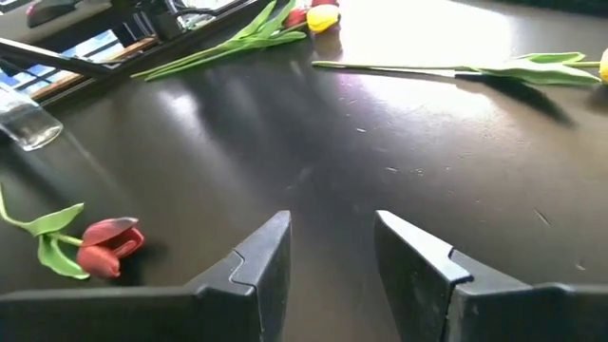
Which side edge of the image is the bloom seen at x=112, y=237 close to, right or left? -> left
Would nudging the bloom a little to the left in the camera's view make the gap between the bloom and the gripper larger or smaller? -> larger
